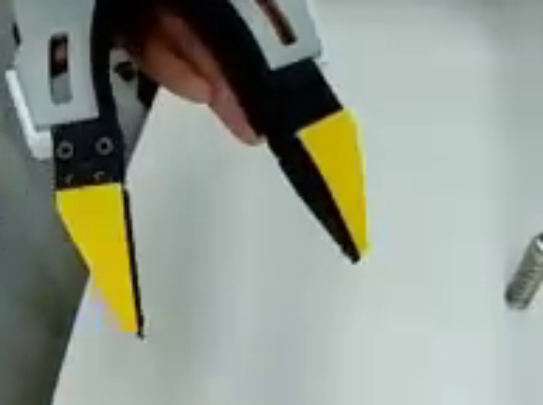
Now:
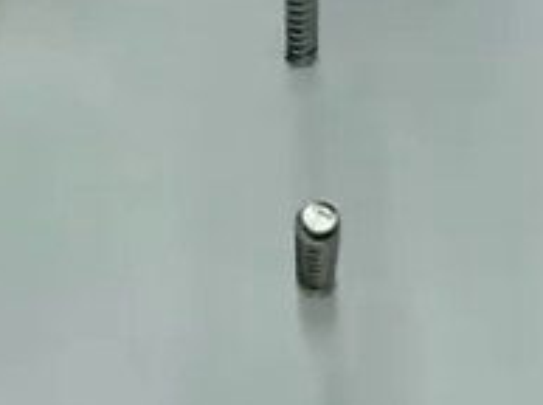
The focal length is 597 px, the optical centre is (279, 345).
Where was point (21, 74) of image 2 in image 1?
[251, 251]
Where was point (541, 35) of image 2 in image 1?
out of view
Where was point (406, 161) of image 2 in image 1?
out of view
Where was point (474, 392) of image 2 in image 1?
out of view
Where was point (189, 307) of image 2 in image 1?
out of view
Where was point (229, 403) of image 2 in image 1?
out of view
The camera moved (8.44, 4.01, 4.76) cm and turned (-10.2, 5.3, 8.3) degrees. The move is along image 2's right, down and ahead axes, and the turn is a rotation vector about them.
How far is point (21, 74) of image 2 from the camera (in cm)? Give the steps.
Match in image 1: (251, 251)
Lens distortion: too large to triangulate
Depth ≈ 28.8 cm
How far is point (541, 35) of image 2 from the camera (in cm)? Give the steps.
Match in image 1: out of view, so can't triangulate
Depth ≈ 28.5 cm
